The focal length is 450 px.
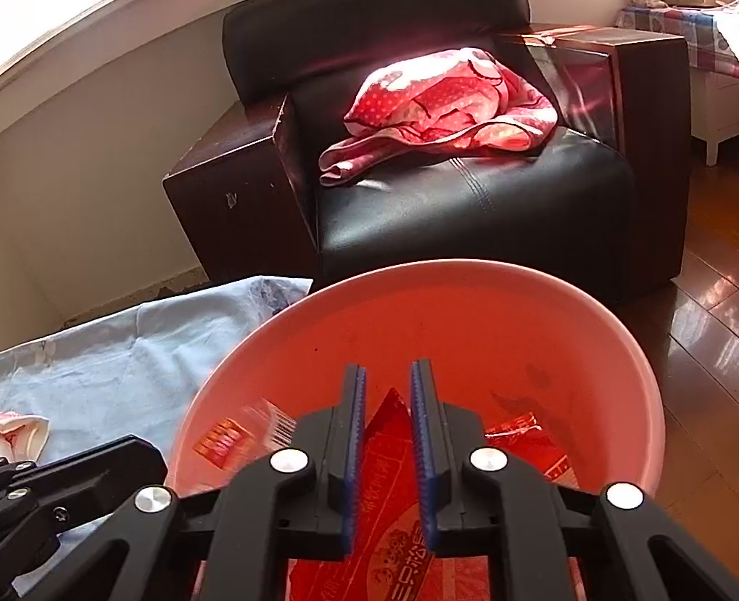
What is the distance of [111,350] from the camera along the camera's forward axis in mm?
372

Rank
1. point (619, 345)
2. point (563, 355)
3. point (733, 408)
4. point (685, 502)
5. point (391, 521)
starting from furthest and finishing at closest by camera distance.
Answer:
1. point (733, 408)
2. point (685, 502)
3. point (563, 355)
4. point (619, 345)
5. point (391, 521)

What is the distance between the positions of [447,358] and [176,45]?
47.63 inches

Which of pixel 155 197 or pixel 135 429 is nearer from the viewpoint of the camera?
pixel 135 429

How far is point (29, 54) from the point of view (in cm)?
89.0

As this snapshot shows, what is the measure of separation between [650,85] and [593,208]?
9.55 inches

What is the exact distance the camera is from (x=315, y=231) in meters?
0.695

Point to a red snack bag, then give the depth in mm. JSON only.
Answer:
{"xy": [406, 565], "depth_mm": 118}

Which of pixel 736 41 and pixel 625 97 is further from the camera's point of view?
pixel 736 41

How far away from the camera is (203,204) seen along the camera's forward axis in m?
0.607

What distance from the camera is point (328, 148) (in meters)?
0.877

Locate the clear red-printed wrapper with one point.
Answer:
[239,435]

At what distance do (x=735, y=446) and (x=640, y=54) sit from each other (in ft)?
2.176

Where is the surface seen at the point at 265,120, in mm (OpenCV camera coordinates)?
(-182, -306, 710)

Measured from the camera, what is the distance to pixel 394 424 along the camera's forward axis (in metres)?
0.131

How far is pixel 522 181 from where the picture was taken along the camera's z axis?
26.75 inches

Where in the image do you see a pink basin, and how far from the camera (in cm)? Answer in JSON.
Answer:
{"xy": [638, 362], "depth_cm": 15.9}

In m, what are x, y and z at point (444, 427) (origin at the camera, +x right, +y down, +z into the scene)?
(0.016, 0.028, 0.093)

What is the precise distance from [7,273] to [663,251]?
6.227 feet

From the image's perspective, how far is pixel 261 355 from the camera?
0.848ft
